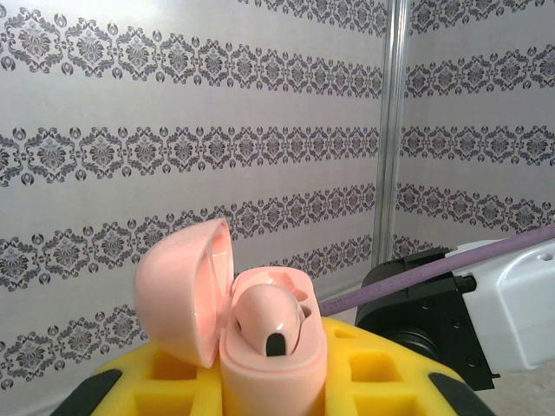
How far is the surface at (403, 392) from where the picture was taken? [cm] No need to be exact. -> Roughly 6 cm.
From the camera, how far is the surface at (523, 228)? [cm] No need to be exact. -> Roughly 64 cm from the viewpoint.
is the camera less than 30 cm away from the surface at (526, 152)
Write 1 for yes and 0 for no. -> 0
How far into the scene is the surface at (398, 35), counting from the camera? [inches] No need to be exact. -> I'd estimate 30 in.
